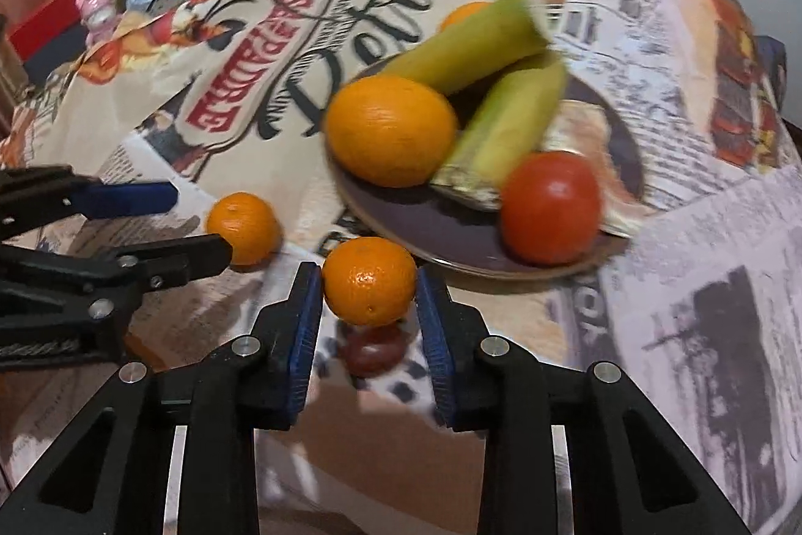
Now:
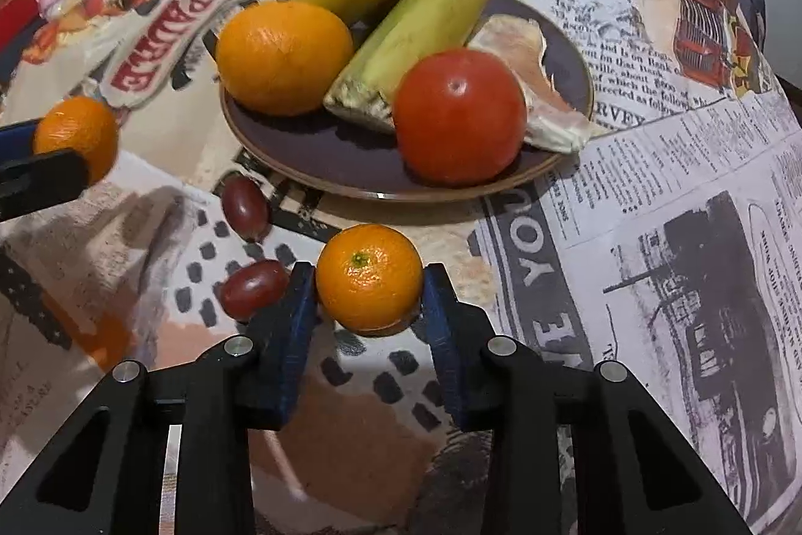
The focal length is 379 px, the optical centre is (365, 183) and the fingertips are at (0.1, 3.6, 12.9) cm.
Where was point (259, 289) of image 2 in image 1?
[383, 355]
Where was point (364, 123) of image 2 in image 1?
[465, 202]
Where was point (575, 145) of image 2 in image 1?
[634, 232]
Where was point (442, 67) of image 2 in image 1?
[547, 169]
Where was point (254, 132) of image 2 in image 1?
[367, 204]
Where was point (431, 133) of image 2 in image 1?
[537, 226]
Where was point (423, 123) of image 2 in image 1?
[528, 216]
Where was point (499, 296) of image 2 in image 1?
[568, 354]
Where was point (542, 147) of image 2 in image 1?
[608, 232]
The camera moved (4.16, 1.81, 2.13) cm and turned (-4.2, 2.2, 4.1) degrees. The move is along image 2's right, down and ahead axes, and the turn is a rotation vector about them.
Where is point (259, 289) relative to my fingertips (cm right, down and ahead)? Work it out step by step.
In image 1: (383, 355)
Lens distortion: small
Without the rotation = (383, 355) rotated by (4.2, -2.2, -4.1) degrees = (379, 321)
Parallax in x = 379 - 259 = 120 px
Pixels from centre = 379 - 365 = 14 px
Depth = (focal length × move right - pixels from centre × move ahead) / parallax = (379 × 4.16 - 14 × 2.13) / 120 = (1576.64 - 29.82) / 120 = 1546.82 / 120 = 12.9 cm
Right of the camera ≈ -3.8 cm
Down from the camera ≈ 3.8 cm
Offset = (right, down, depth) - fingertips = (-3.8, 3.8, 12.9) - (0.1, 3.6, 12.9) = (-3.9, 0.2, 0.0) cm
Between the fingers? maybe
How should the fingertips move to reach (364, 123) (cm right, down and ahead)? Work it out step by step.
In image 1: (465, 202)
Lens distortion: small
Without the rotation = (465, 202) rotated by (4.2, -2.2, -4.1) degrees = (450, 168)
Parallax in x = 450 - 364 = 86 px
Pixels from centre = 450 - 365 = 85 px
Depth = (focal length × move right - pixels from centre × move ahead) / parallax = (379 × 4.16 - 85 × 2.13) / 86 = (1576.64 - 181.05) / 86 = 1395.59 / 86 = 16.2 cm
Right of the camera = (x - centre x) × depth / focal length = (364 - 365) × 16.2 / 379 = 0.0 cm
Down from the camera = (y - centre y) × depth / focal length = (123 - 183) × 16.2 / 379 = -2.6 cm
Offset = (right, down, depth) - fingertips = (0.0, -2.6, 16.2) - (0.1, 3.6, 12.9) = (-0.1, -6.2, 3.3) cm
Between the fingers? no
